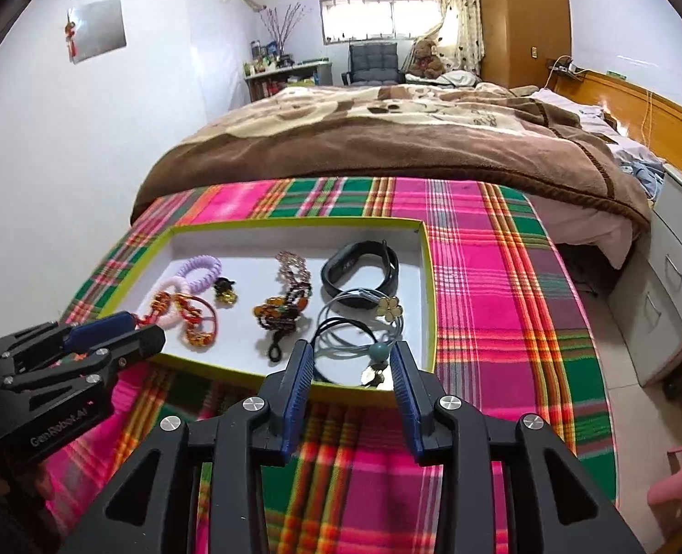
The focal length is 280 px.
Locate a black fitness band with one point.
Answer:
(365,265)

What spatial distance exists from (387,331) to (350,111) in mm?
898

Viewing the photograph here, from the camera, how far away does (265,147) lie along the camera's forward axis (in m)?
0.699

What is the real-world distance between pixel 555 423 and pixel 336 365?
153mm

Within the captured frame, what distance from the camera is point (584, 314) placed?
0.561 feet

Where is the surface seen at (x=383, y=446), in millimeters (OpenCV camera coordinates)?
(23, 95, 137)

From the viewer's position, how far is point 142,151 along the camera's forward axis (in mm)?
1259

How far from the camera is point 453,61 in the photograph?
1.893m

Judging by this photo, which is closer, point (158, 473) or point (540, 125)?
point (158, 473)

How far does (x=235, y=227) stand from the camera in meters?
0.270

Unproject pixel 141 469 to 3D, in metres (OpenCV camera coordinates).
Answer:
(-0.052, 0.050, 0.046)

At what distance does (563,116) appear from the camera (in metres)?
0.782

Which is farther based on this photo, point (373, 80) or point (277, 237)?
point (373, 80)

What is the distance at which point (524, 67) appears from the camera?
1.255 meters

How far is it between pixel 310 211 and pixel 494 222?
20.8 centimetres

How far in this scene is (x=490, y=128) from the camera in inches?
29.21

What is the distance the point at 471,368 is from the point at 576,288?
3.193ft

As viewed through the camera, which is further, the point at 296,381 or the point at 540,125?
the point at 540,125
